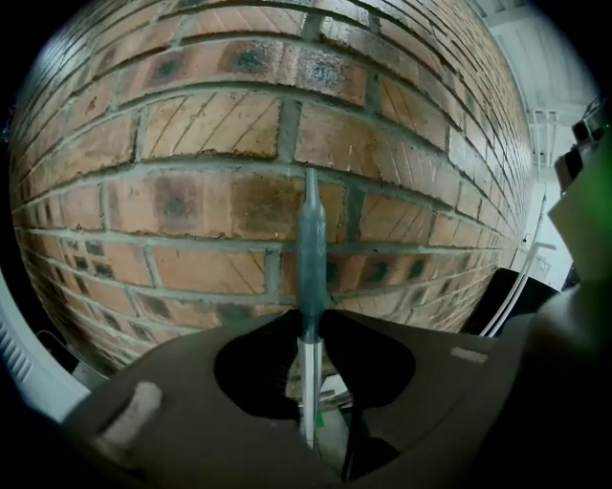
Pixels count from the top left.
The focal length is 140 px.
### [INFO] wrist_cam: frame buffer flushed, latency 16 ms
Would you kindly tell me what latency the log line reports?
16 ms

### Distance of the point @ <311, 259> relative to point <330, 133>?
About 10 cm.

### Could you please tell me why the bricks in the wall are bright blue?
The bricks aren't bright blue; they are orange-brown and tan.

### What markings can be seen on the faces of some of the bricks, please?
Some bricks have diagonal scored lines, and others have dark, smudgy patches.

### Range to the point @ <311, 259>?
About 10 cm.

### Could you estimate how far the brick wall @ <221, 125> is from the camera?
About 8 cm.

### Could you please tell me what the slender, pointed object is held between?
The two black gripper pads

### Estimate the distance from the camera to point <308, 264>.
About 10 cm.

